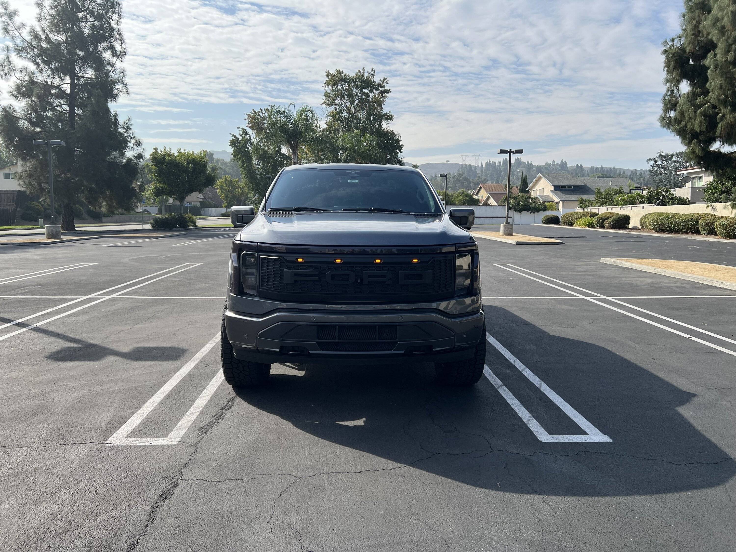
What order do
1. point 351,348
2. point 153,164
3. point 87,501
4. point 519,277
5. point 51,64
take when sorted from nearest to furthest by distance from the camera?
1. point 87,501
2. point 351,348
3. point 519,277
4. point 51,64
5. point 153,164

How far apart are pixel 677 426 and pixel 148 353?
5.43 m

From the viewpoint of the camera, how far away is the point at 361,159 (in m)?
59.8

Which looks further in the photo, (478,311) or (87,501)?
(478,311)

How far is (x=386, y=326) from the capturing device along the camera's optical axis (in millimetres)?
4137

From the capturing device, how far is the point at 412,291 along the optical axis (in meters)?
4.30

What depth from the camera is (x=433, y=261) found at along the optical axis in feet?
14.2

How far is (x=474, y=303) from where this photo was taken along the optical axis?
4.46m

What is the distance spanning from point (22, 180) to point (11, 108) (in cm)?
505

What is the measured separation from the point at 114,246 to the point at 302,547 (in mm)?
26197

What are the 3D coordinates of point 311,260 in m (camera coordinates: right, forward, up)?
(-0.44, 4.21, 0.12)

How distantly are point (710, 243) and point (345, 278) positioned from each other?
28.7 m

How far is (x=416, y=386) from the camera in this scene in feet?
17.3

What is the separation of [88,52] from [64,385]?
142 feet

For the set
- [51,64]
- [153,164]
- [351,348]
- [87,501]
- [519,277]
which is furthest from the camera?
[153,164]

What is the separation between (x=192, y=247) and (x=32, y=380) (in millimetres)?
19540

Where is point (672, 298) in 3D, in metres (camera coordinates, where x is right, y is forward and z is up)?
(5.91, 10.59, -0.45)

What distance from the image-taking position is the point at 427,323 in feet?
13.7

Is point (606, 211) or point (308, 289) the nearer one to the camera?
point (308, 289)

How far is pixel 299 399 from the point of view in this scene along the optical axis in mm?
4867

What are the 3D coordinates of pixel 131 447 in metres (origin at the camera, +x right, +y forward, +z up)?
(-1.67, 3.86, -1.22)

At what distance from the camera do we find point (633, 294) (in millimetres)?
11180
